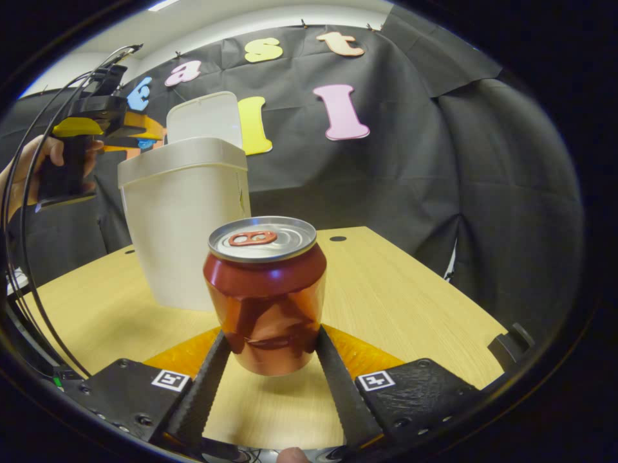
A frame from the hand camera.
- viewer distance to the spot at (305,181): 0.734 m
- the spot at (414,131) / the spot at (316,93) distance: 0.414 m
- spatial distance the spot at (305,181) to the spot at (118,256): 0.867 m
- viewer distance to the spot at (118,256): 0.583 m
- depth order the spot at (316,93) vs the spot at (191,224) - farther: the spot at (316,93)
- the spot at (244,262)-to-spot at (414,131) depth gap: 0.557 m
